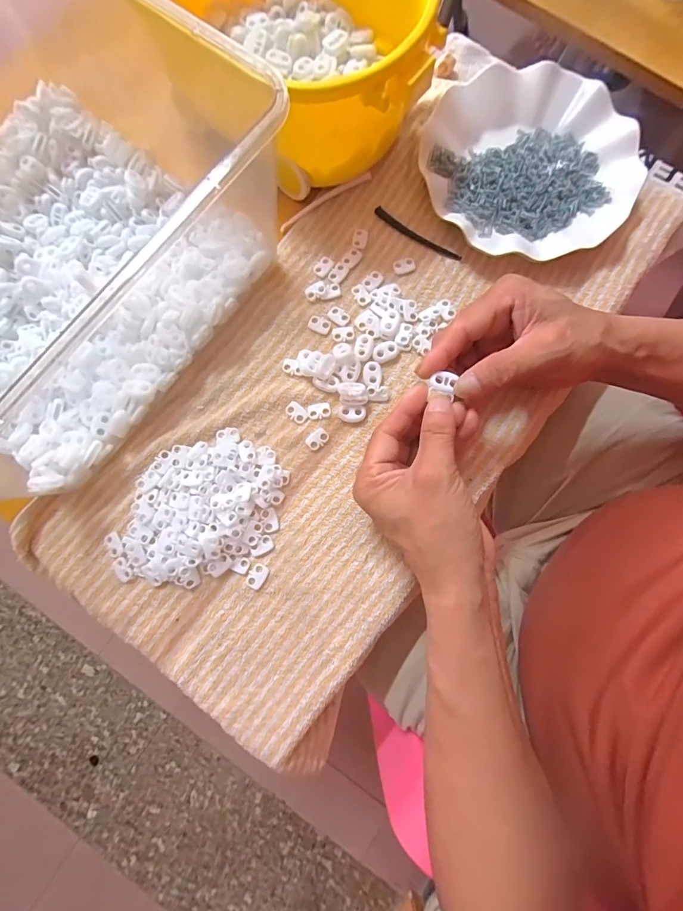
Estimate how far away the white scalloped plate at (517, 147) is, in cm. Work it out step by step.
Opposite edges: (419, 165), (645, 167)
True span ~ 19.7 cm
Apparent span = sqrt((645 - 419)**2 + (167 - 165)**2) = 226 px
Focal length ~ 410 px
Depth = focal length * true span / apparent span = 410 * 19.7 / 226 = 35.7 cm
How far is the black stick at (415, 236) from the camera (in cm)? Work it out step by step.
Opposite edges: (374, 208), (459, 261)
True span ~ 8.7 cm
Apparent span = sqrt((459 - 374)**2 + (261 - 208)**2) = 100 px
Depth = focal length * true span / apparent span = 410 * 8.7 / 100 = 35.7 cm
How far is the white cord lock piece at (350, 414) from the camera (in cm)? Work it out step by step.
Opposite edges: (336, 414), (366, 414)
True span ~ 2.4 cm
Apparent span = 366 - 336 = 30 px
Depth = focal length * true span / apparent span = 410 * 2.4 / 30 = 32.8 cm
